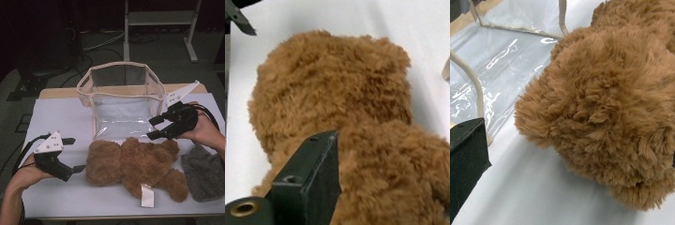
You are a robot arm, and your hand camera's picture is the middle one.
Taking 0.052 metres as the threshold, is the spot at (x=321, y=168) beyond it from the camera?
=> Yes
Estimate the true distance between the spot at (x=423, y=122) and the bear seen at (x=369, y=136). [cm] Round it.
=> 14 centimetres
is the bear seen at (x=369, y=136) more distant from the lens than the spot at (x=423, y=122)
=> No
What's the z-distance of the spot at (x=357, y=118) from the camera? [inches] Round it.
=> 8 inches
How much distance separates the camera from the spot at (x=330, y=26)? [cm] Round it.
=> 45 centimetres
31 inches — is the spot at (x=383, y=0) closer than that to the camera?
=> Yes
